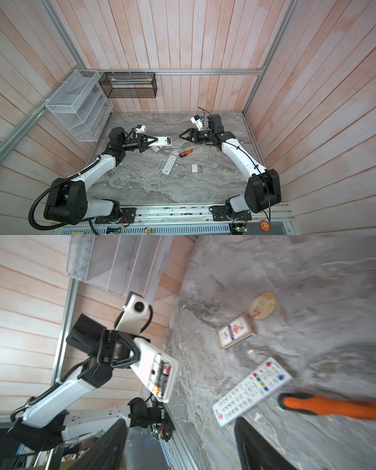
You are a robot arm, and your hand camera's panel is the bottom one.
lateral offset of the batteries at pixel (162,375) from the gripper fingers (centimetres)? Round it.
2 left
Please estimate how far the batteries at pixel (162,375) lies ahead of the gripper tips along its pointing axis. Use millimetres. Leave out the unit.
71
